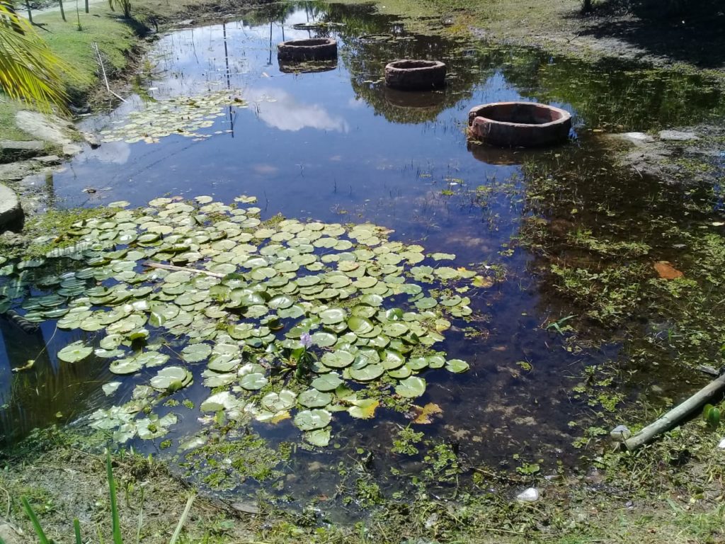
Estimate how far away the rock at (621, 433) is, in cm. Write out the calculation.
Edge pixels: (610, 433), (631, 433)
True span ~ 11.6 cm
Span in pixels = 631 - 610 = 21 px
Focal length ~ 540 px
Depth = focal length * true span / span in pixels = 540 * 11.6 / 21 = 298.3 cm
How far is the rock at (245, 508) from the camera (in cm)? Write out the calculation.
Edge pixels: (233, 508), (259, 508)
True span ~ 12.9 cm
Span in pixels = 259 - 233 = 26 px
Depth = focal length * true span / span in pixels = 540 * 12.9 / 26 = 267.9 cm
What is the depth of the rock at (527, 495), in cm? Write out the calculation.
Edge pixels: (516, 496), (539, 494)
True span ~ 11.5 cm
Span in pixels = sqrt((539 - 516)**2 + (496 - 494)**2) = 23 px
Depth = focal length * true span / span in pixels = 540 * 11.5 / 23 = 270.0 cm
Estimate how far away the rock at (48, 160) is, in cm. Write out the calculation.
Edge pixels: (35, 160), (62, 158)
True span ~ 35.6 cm
Span in pixels = sqrt((62 - 35)**2 + (160 - 158)**2) = 27 px
Depth = focal length * true span / span in pixels = 540 * 35.6 / 27 = 712.0 cm
